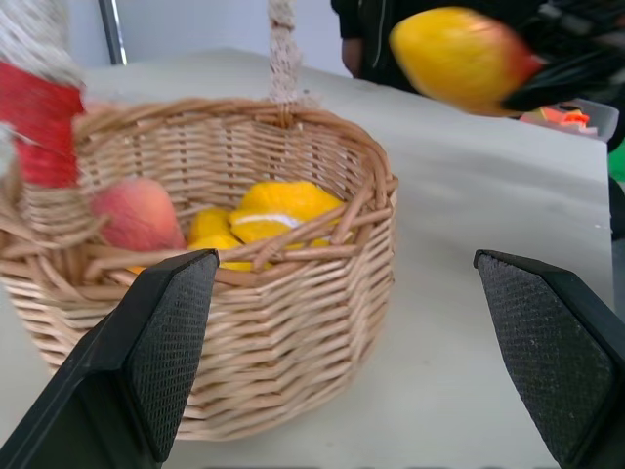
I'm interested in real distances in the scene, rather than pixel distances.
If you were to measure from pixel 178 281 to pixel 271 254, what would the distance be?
5.9 centimetres

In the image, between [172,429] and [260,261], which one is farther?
[260,261]

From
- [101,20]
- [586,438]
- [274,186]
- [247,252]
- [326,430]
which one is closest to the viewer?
[586,438]

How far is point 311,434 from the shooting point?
18.3cm

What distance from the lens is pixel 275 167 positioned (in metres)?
0.29

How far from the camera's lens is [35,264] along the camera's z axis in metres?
0.13

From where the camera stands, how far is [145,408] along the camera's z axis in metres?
0.06

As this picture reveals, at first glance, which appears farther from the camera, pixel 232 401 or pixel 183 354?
pixel 232 401

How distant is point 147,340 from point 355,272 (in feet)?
0.35

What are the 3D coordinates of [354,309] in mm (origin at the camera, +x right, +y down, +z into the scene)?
(19, 33, 175)

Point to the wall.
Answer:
[195, 29]

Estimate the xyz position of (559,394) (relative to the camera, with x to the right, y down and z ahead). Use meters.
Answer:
(0.045, 0.029, 0.069)

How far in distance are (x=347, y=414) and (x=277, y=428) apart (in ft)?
0.12

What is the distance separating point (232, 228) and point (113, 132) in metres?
0.10

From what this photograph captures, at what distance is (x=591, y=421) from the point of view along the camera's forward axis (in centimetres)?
6.1

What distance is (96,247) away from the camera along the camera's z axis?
0.416 ft

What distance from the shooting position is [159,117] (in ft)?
0.86

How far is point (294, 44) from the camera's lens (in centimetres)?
25.0
